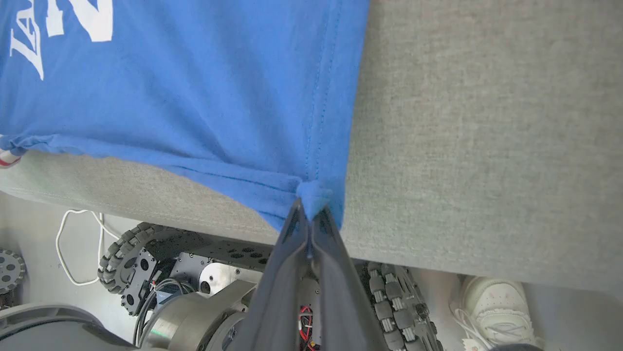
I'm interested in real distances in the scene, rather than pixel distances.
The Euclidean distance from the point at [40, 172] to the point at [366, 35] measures 34.9 cm.
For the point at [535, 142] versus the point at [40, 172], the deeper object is the point at [40, 172].
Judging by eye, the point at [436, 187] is 11.9 cm from the camera.
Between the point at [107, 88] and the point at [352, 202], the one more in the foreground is the point at [352, 202].
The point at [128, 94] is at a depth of 16.1 cm.
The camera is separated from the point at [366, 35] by 11.0 cm.
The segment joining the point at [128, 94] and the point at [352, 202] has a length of 16.6 cm.
